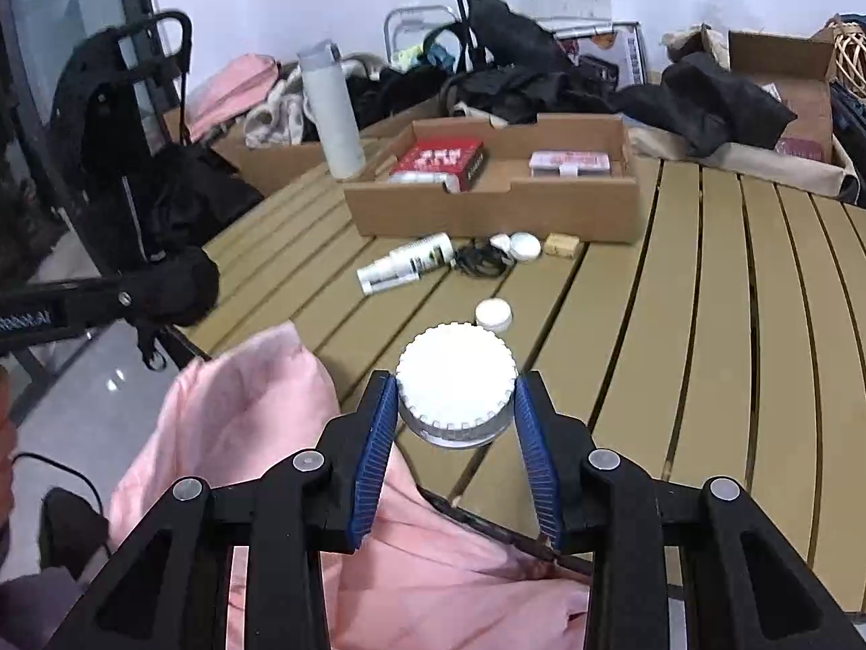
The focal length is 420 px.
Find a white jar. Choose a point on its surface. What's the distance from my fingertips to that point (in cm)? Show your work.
Where the fingertips would meet: pixel (458, 388), depth ≈ 12.9 cm
White jar: pixel (455, 390), depth ≈ 11.8 cm
Ahead = object depth − fingertip depth = 11.8 − 12.9 = -1.1 cm
Right of the fingertips ≈ -0.1 cm
Down from the fingertips ≈ -0.3 cm
Straight-line distance = √(ahead² + right² + down²) = √((-1.1)² + (-0.1)² + (-0.3)²) = 1.1 cm
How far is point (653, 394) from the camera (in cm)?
25.7
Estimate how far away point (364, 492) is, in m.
0.076
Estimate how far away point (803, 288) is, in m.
0.298
